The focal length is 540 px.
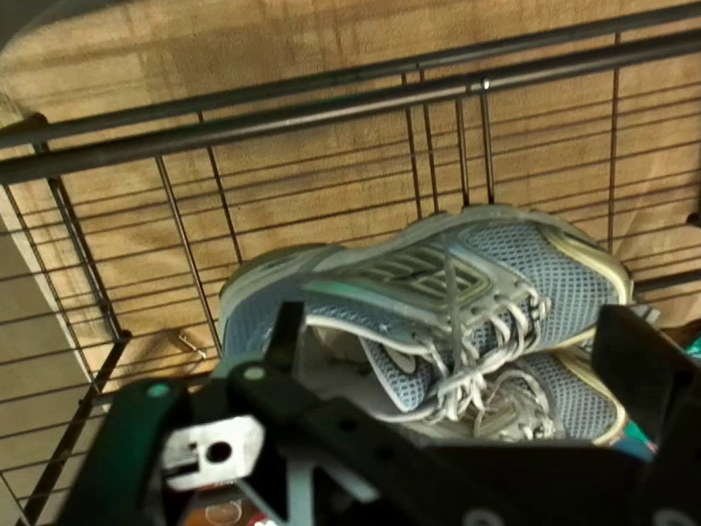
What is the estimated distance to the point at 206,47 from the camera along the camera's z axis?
590 millimetres

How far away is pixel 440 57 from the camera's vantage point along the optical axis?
484mm

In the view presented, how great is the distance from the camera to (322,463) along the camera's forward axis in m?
0.09

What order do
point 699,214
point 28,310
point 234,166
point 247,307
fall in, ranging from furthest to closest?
point 28,310 → point 699,214 → point 234,166 → point 247,307

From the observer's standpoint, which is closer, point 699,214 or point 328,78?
point 328,78

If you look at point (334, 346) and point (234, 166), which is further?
point (234, 166)

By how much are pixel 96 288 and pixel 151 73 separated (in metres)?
0.27

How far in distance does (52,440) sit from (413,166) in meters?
1.62

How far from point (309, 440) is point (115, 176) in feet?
2.02

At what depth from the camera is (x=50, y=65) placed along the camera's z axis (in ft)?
1.91

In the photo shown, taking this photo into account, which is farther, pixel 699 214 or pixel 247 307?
pixel 699 214

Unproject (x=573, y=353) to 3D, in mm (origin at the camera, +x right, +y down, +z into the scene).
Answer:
(156, 63, 375)

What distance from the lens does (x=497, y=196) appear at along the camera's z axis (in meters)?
0.69

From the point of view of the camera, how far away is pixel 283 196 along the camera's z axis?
661 mm

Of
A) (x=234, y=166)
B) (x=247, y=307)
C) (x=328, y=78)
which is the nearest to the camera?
(x=247, y=307)

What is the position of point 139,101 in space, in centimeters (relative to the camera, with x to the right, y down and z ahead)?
(-23.8, -18.3, 60.5)

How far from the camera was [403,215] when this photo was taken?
2.257ft

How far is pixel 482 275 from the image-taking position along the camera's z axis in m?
0.31

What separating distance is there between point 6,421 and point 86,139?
1.44 m

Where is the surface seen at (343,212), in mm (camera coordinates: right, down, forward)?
(-9, -63, 675)

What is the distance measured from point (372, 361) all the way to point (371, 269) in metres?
0.06

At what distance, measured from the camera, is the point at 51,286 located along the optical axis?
66.8 cm

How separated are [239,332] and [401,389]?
0.321 ft
